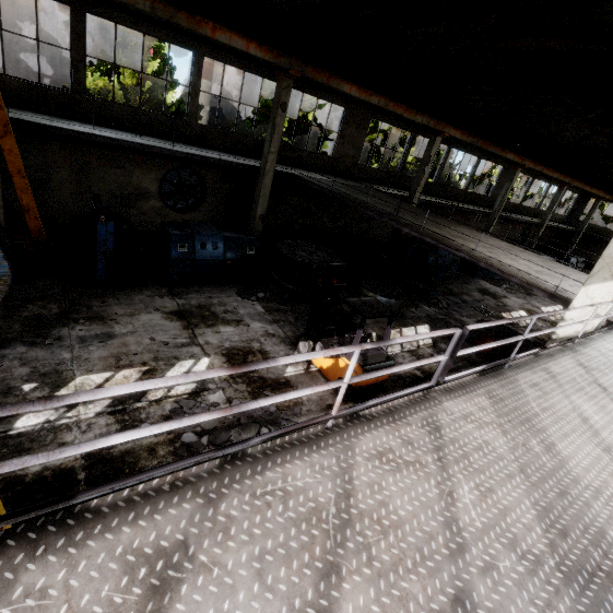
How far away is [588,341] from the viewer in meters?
5.43

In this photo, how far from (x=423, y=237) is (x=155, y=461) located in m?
9.01

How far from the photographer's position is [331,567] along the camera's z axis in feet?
5.44

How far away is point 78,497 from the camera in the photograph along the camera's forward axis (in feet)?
4.97

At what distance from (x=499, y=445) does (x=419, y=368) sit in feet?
29.6

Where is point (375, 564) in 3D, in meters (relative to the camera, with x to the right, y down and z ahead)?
(0.33, 1.22, 1.72)

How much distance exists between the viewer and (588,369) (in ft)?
14.6

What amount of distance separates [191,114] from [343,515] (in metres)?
16.6

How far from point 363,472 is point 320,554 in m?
0.57

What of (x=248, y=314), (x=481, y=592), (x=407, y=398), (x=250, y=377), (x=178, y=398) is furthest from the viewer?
(x=248, y=314)

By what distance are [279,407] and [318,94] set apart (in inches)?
622

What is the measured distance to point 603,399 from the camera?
3844 millimetres

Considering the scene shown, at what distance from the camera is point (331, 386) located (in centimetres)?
215

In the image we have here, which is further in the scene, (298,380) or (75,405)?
(298,380)

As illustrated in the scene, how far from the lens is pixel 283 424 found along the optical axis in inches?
308

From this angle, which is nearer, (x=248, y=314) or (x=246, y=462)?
(x=246, y=462)

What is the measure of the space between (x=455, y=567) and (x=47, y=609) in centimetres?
176

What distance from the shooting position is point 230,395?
26.9 ft

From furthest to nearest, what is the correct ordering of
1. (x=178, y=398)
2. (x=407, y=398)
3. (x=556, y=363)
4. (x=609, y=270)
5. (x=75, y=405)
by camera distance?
(x=178, y=398) > (x=75, y=405) > (x=609, y=270) > (x=556, y=363) > (x=407, y=398)

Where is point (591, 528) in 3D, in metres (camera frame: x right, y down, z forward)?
(1.78, 1.38, 2.25)

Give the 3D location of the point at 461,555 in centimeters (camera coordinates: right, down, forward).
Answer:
(80, 129, 187)

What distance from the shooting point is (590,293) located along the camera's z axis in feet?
19.7

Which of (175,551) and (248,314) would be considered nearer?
(175,551)
